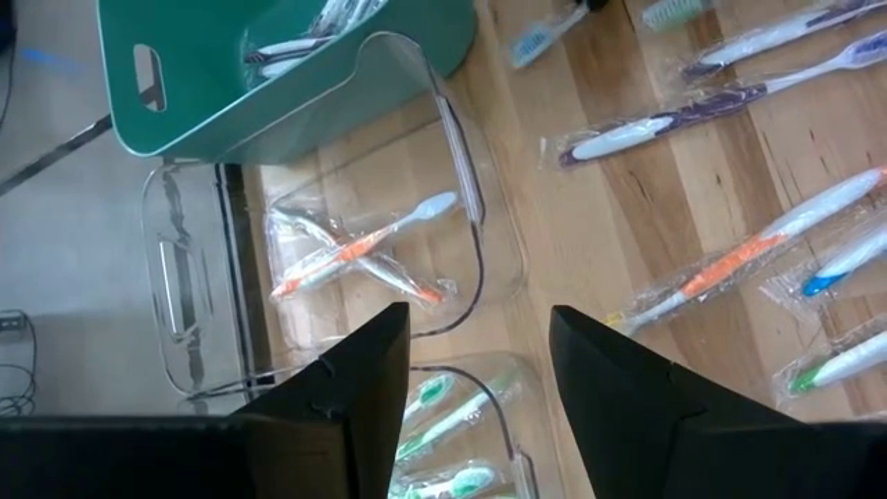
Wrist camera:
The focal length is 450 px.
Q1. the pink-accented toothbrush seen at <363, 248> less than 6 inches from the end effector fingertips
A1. no

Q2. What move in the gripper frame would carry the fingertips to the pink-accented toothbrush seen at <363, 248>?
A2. left: 3.0 inches, down: 2.4 inches, forward: 9.4 inches

